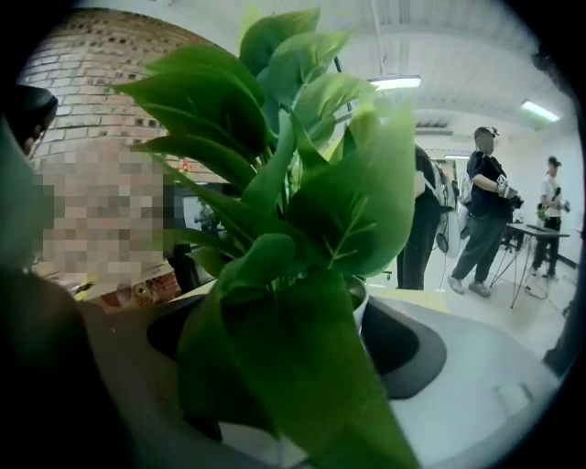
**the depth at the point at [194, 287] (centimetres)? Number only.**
35.9

